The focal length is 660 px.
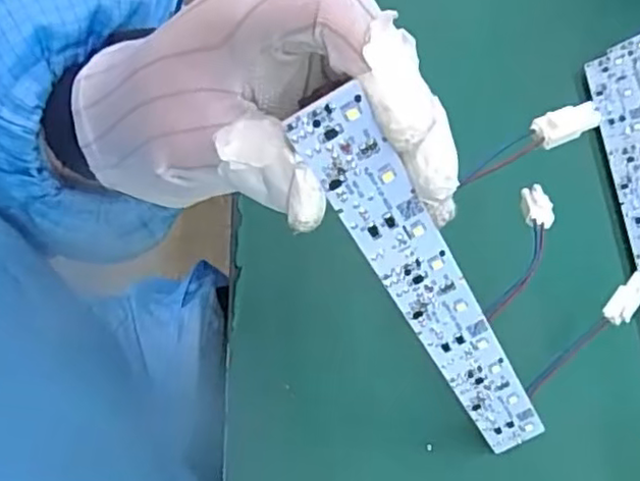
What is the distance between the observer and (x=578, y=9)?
0.56 m

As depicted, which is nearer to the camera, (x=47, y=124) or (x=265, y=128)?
(x=265, y=128)

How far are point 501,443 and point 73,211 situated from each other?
208mm

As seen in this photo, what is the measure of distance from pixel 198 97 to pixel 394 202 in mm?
66

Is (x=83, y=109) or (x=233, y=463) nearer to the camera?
(x=83, y=109)

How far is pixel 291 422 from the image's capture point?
29.9cm

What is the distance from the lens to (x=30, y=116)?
24.6 centimetres

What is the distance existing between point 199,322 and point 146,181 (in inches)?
11.62

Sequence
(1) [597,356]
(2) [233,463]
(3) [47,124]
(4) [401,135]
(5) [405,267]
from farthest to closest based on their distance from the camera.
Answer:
1. (1) [597,356]
2. (2) [233,463]
3. (3) [47,124]
4. (5) [405,267]
5. (4) [401,135]

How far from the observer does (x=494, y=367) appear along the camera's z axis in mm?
256

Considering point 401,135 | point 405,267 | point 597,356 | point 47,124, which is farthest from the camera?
point 597,356

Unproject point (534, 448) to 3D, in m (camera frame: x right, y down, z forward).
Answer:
(0.095, 0.093, 0.294)

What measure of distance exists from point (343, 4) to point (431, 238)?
3.06 inches

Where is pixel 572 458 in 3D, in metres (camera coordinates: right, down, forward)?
(0.112, 0.097, 0.293)

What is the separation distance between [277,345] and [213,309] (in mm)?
207

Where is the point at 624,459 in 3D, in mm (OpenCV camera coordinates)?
(136, 98, 296)

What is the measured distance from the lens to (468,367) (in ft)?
0.83

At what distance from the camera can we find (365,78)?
0.17 meters

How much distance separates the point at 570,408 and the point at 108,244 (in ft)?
0.73

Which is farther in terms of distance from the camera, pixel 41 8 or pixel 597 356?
pixel 597 356

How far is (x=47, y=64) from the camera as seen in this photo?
24.5cm

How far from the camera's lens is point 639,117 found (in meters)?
0.37

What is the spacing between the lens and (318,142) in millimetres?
180
